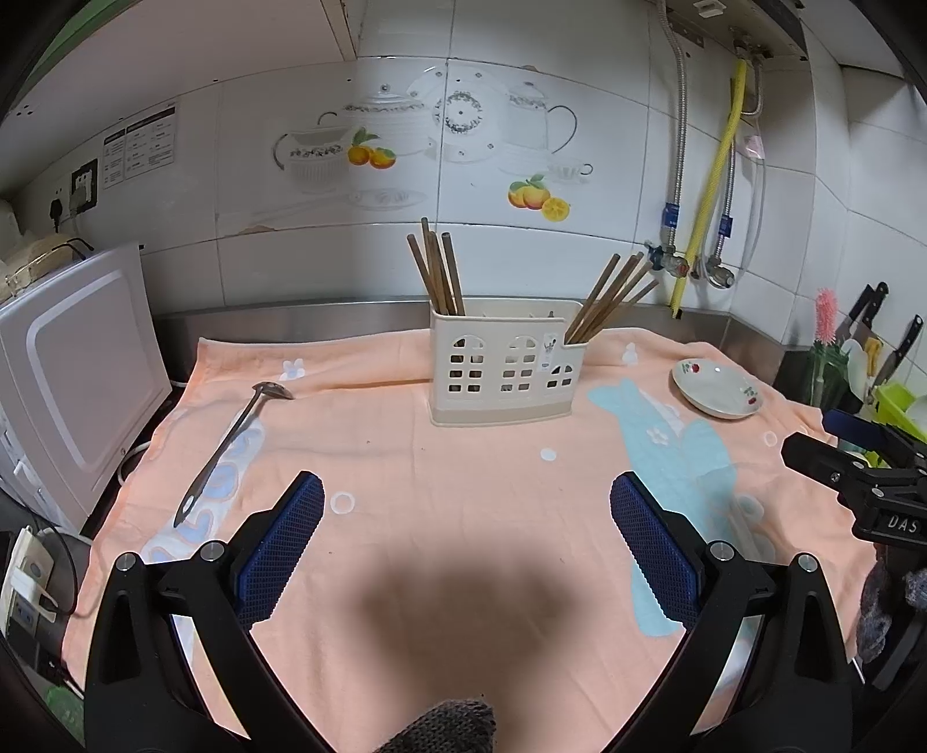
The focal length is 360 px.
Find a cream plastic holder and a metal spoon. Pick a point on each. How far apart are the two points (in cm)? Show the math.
Cream plastic holder: pixel (503, 364), depth ≈ 40.5 cm
Metal spoon: pixel (272, 390), depth ≈ 41.3 cm
Difference across the image ≈ 29.6 cm
Depth difference = 41.3 − 40.5 = 0.8 cm
Straight-line distance = √(difference across the image² + depth difference²) = √(29.6² + 0.8²) = 29.6 cm
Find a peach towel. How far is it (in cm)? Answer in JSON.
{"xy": [471, 563], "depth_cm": 27.1}
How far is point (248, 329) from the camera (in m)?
0.452
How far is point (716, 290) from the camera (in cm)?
60.9
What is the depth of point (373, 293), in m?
0.496
